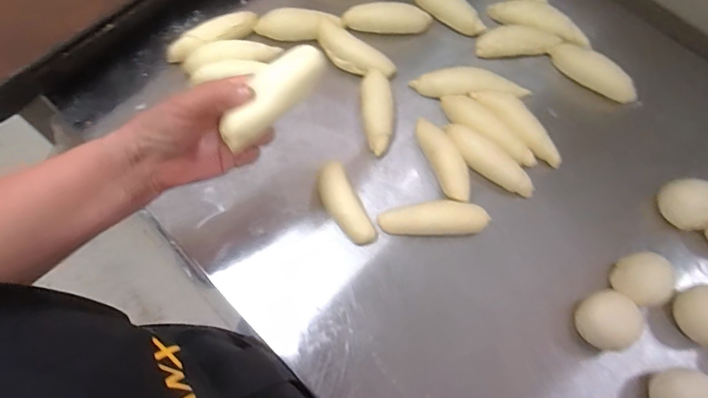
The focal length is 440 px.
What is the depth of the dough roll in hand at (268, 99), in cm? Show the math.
Endpoints: (221, 137), (319, 50)
True size ≈ 10.4 cm
Size in the image = √((319 - 221)² + (137 - 50)²) = 131 px
Distance = focal length · true size / size in the image = 440 · 10.4 / 131 = 34.9 cm
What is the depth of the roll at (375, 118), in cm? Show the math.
Endpoints: (374, 69), (381, 155)
True size ≈ 10.2 cm
Size in the image = √((381 - 374)² + (155 - 69)²) = 86 px
Distance = focal length · true size / size in the image = 440 · 10.2 / 86 = 52.2 cm
